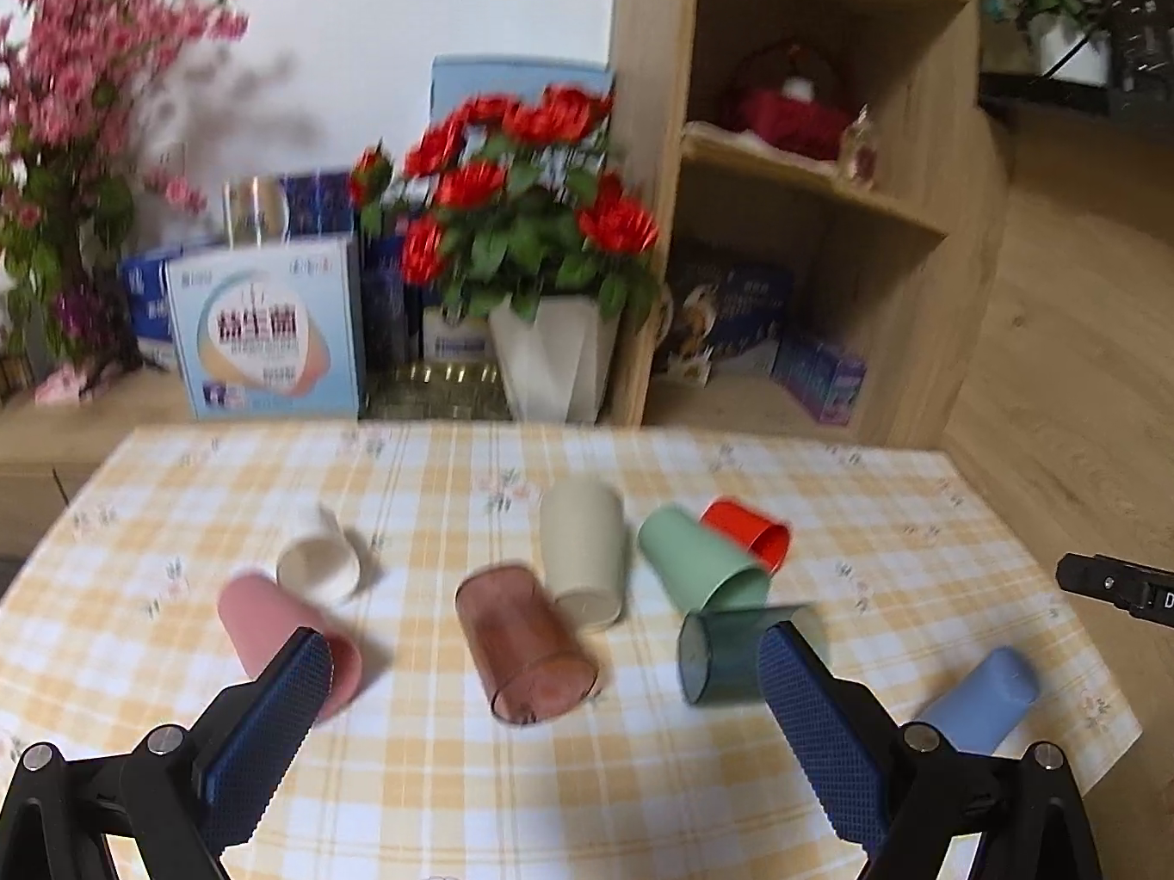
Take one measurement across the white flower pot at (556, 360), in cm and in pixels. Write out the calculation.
Actual size ≈ 13.9 cm
Edges: (497, 359), (610, 359)
Size in pixels = 610 − 497 = 113 px
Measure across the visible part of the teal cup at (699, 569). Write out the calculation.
Actual size ≈ 6.7 cm
Edges: (675, 606), (722, 535)
Size in pixels = √((722 − 675)² + (606 − 535)²) = 85 px
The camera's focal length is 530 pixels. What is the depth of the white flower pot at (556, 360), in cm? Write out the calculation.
Distance from the camera = focal length × actual size ÷ size in pixels = 530 × 13.9 ÷ 113 = 65.2 cm
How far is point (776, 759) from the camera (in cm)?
30.0
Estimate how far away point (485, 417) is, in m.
0.724
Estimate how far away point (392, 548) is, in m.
0.455
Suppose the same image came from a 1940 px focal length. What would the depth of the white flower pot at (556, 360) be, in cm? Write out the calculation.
Distance from the camera = focal length × actual size ÷ size in pixels = 1940 × 13.9 ÷ 113 = 238.6 cm
